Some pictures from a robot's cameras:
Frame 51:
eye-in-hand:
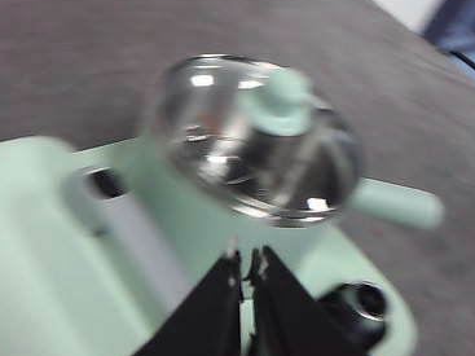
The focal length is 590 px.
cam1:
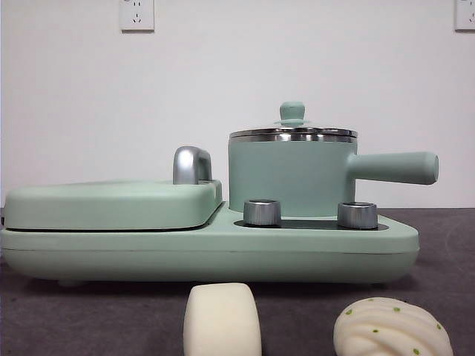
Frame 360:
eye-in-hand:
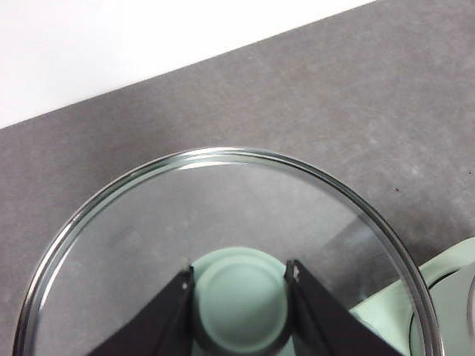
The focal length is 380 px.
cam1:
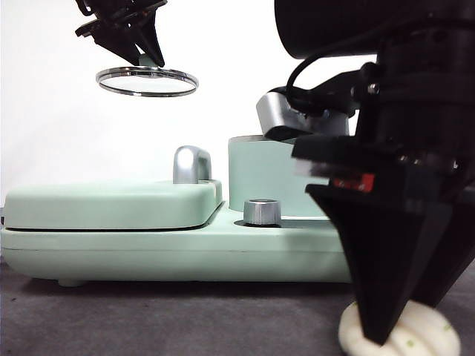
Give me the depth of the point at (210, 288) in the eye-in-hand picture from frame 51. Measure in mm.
103 millimetres.
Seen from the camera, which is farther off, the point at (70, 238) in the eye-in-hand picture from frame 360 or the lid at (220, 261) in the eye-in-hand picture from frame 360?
That's the point at (70, 238) in the eye-in-hand picture from frame 360.
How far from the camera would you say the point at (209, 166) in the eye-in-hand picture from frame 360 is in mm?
Its depth is about 175 millimetres.
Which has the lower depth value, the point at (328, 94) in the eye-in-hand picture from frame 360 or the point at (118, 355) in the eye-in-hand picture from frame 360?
Pretty sure it's the point at (118, 355) in the eye-in-hand picture from frame 360.
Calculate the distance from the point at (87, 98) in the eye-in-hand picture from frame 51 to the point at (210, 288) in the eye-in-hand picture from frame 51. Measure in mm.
Around 510 millimetres, point to point.
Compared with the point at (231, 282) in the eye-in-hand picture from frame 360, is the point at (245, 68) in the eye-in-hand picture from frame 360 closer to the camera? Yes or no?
no
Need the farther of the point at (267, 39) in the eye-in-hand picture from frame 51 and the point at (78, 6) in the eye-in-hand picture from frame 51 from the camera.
That's the point at (267, 39) in the eye-in-hand picture from frame 51.
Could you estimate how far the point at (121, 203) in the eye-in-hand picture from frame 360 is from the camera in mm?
The point at (121, 203) in the eye-in-hand picture from frame 360 sits about 162 millimetres away.
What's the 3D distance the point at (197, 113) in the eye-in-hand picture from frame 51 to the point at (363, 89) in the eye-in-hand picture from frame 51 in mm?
approx 430 millimetres
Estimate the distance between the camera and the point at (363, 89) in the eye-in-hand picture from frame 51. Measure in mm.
That's 802 millimetres.
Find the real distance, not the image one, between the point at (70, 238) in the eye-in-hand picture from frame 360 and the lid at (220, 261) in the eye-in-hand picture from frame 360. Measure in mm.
Around 76 millimetres.
